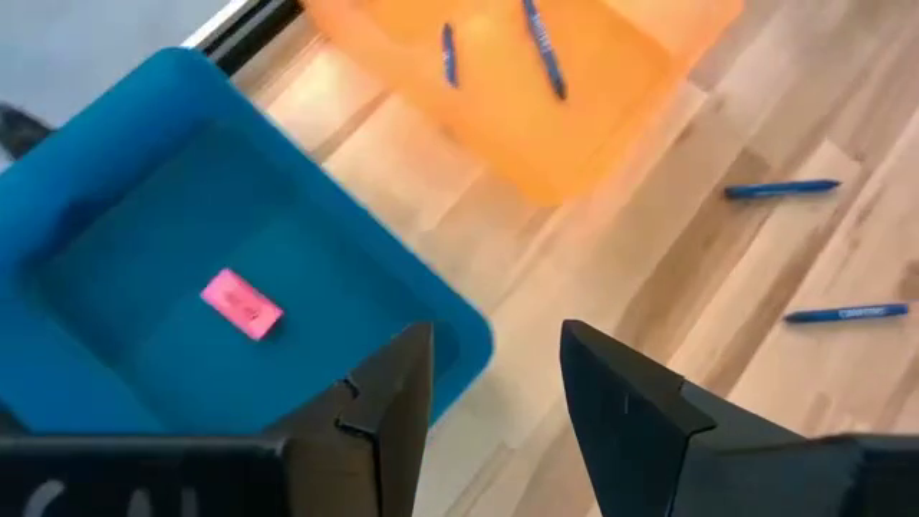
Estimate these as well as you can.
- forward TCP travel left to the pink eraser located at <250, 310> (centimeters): 17
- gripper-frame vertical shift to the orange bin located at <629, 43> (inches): 4 up
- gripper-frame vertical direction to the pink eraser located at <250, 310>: down
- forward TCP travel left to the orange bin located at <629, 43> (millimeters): 300
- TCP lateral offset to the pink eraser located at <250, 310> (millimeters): 144 to the left
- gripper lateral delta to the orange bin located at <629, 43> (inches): 5 to the right
